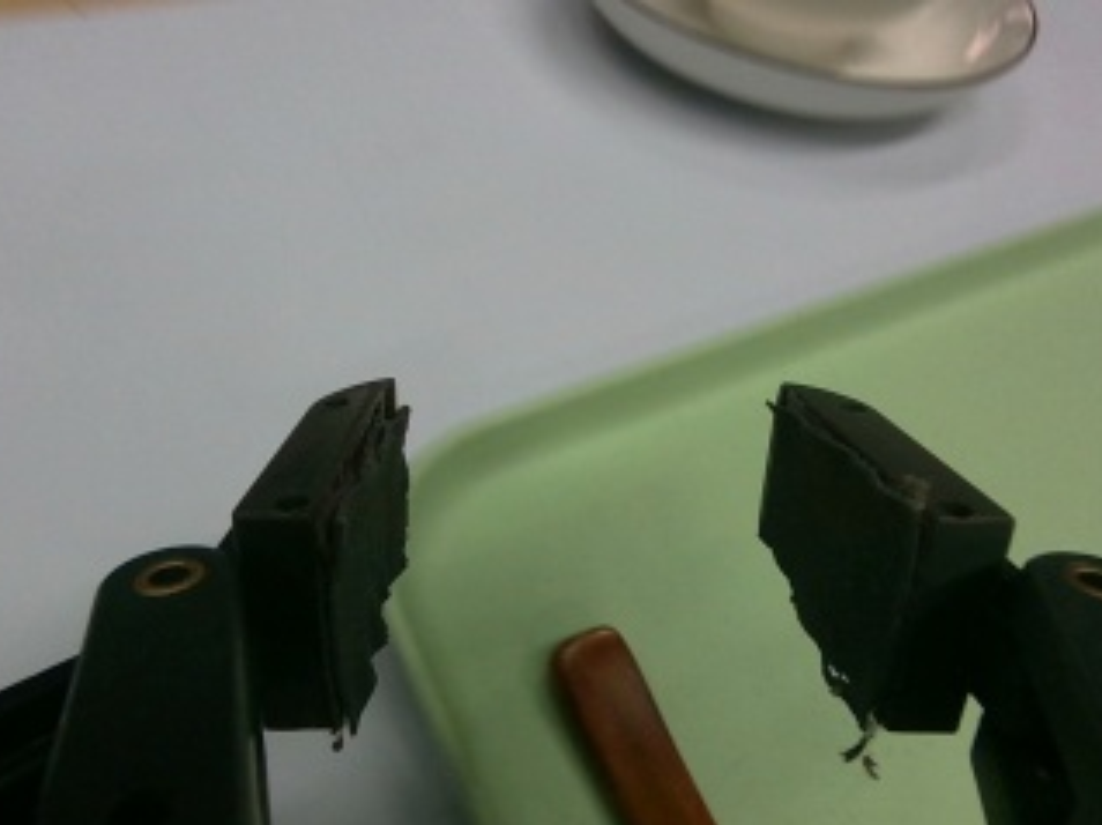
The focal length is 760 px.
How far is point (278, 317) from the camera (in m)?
0.19
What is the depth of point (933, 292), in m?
0.21
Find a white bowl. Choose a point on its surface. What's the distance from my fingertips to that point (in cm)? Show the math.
Where the fingertips would meet: at (583, 430), depth ≈ 11.2 cm
White bowl: at (798, 74), depth ≈ 23.7 cm
Forward = object depth - fingertip depth = 23.7 - 11.2 = 12.5 cm
Right of the fingertips ≈ 8.0 cm
Down from the fingertips ≈ -11.1 cm
Total distance = √(forward² + right² + down²) = √(12.5² + 8.0² + (-11.1)²) = 18.5 cm
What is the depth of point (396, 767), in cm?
13.3
